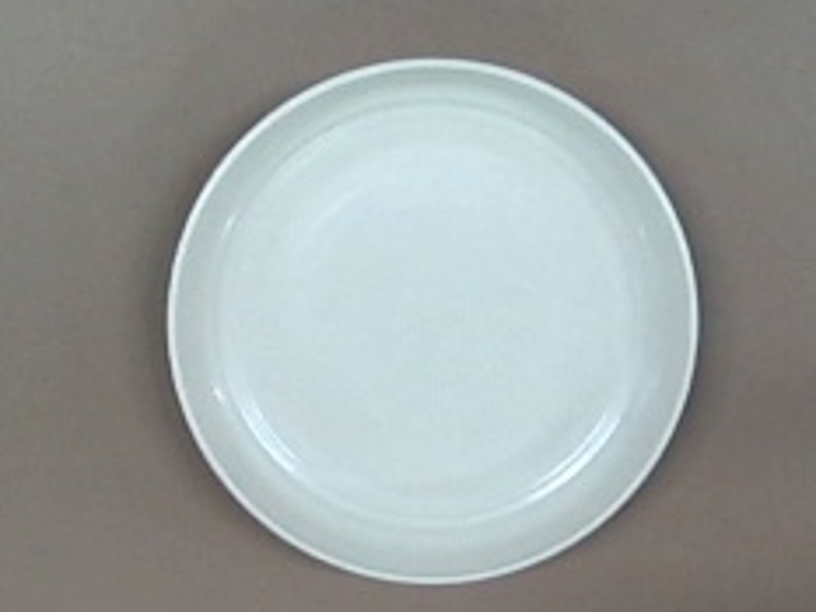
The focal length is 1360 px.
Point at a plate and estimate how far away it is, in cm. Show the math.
Position in the image: (436, 278)
Endpoints: (169, 321), (695, 321)
Apparent size = 695 - 169 = 526 px
Physical size ≈ 19.7 cm
Depth = focal length · physical size / apparent size = 1360 · 19.7 / 526 = 50.9 cm
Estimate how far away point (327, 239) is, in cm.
51.6
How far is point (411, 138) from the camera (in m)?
0.503
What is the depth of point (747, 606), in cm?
56.5
